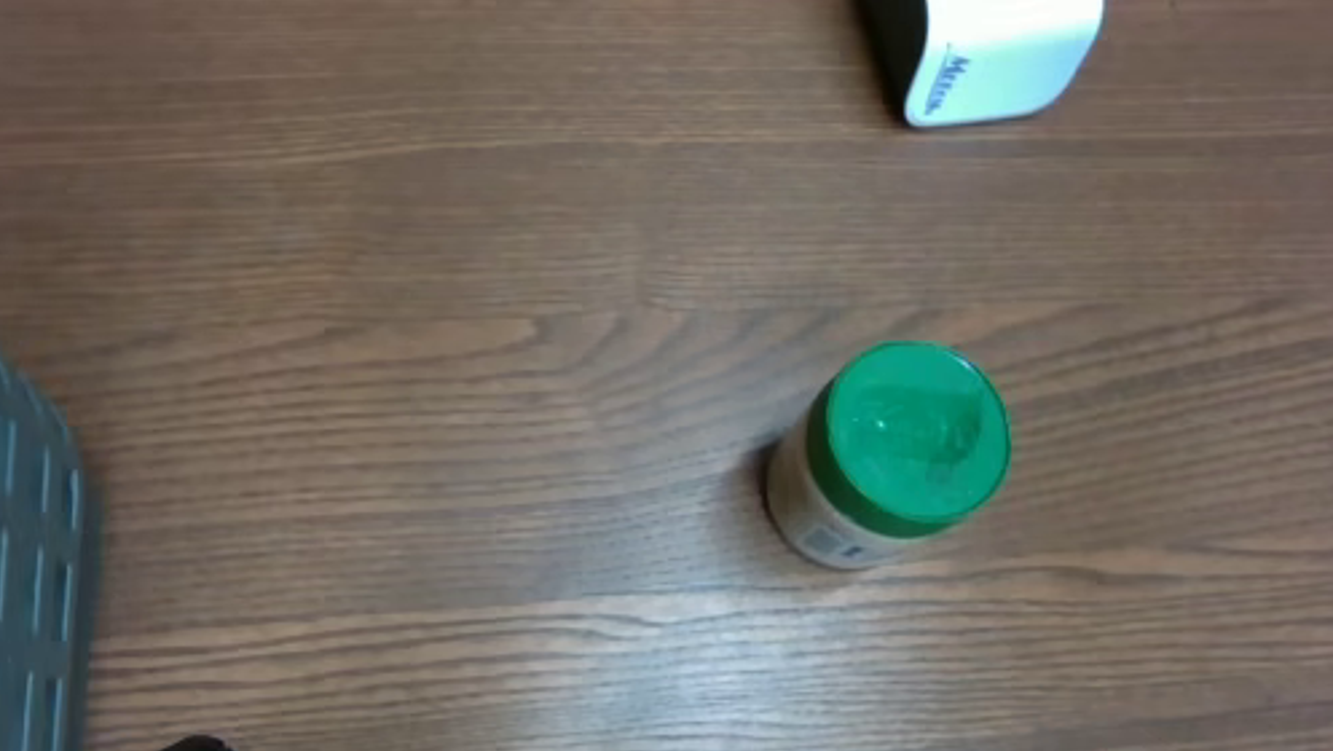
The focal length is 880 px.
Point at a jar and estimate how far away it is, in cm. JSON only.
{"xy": [891, 454], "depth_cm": 28.6}
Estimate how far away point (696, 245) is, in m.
0.40
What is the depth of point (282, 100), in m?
0.39
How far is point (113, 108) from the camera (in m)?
0.38
